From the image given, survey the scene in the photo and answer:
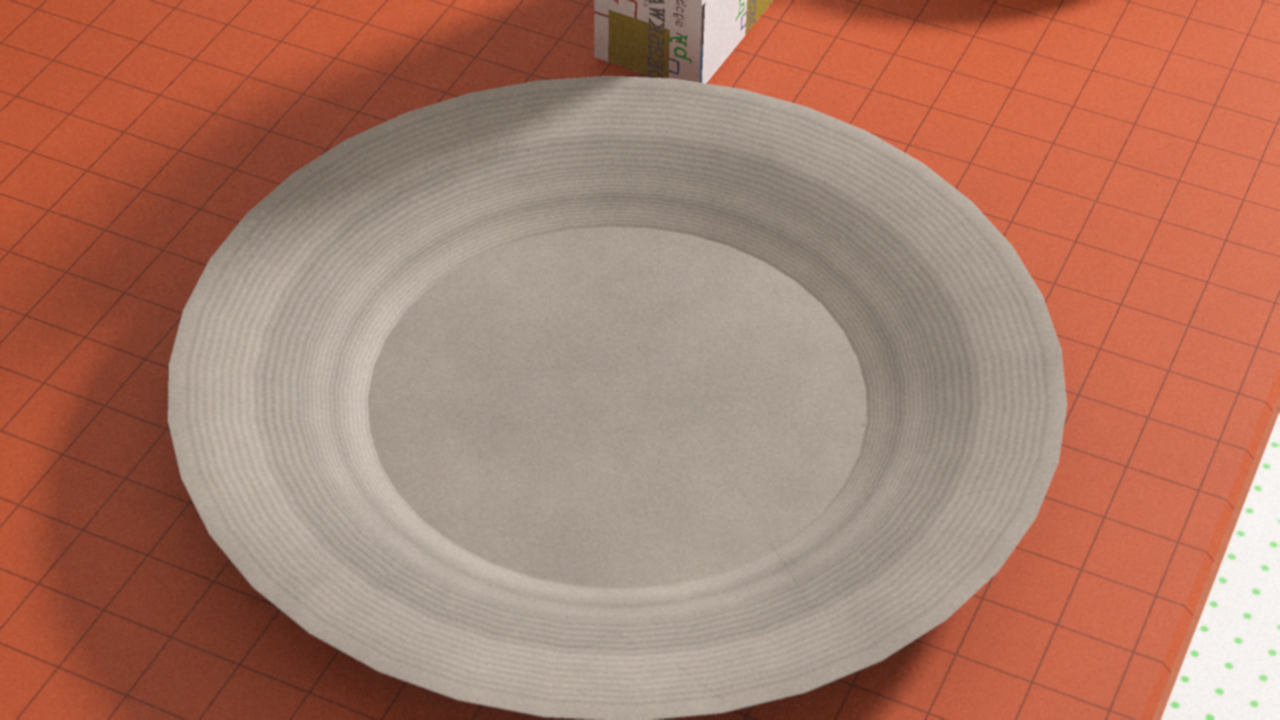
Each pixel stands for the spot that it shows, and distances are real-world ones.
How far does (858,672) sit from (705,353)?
8.6cm

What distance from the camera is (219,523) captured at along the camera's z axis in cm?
46.6

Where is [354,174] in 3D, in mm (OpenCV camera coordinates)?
(-64, -41, 540)

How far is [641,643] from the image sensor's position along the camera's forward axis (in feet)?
1.482

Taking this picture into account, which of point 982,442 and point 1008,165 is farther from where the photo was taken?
point 1008,165

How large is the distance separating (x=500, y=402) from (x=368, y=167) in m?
0.071

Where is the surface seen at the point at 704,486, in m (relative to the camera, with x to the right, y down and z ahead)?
(0.013, 0.026, 0.489)

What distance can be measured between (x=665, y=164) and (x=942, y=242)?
0.219 feet

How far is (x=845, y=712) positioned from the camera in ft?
1.493

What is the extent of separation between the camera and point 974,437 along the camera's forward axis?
489 mm

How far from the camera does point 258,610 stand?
47.0 centimetres

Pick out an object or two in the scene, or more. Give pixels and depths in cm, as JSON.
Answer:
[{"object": "plate", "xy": [616, 398], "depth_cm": 50.6}]

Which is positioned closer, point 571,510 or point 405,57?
point 571,510

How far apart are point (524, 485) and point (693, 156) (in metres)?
0.101

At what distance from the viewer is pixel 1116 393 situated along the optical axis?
0.515 metres

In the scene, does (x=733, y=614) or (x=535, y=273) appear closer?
(x=733, y=614)

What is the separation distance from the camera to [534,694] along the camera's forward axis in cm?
43.9

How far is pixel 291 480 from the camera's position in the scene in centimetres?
47.9
